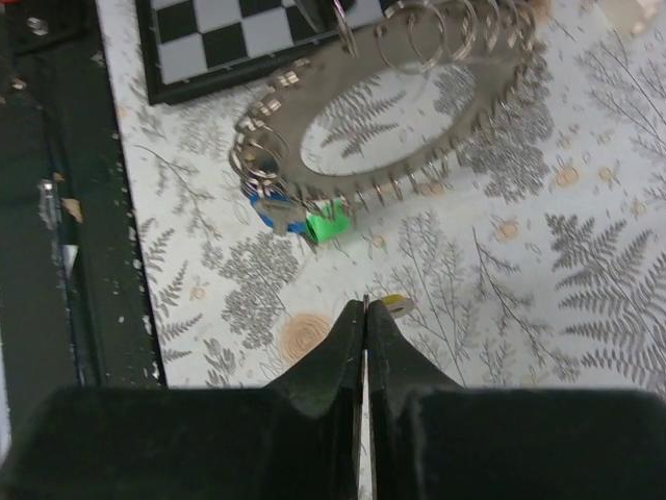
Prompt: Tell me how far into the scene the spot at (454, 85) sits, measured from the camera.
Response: approx. 13 inches

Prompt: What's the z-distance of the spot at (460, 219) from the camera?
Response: approx. 13 inches

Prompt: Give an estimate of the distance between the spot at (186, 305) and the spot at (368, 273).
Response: approx. 5 inches

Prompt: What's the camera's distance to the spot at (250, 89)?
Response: approx. 15 inches

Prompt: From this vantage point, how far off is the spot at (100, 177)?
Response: approx. 15 inches

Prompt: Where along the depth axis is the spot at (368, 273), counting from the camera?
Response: approx. 13 inches

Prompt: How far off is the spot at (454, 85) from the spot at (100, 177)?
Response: approx. 12 inches

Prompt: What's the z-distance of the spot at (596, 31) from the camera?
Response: approx. 13 inches

